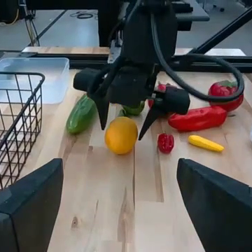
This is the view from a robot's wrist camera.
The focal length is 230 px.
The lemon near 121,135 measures 58 millimetres across.
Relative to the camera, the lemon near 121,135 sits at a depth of 390 millimetres.
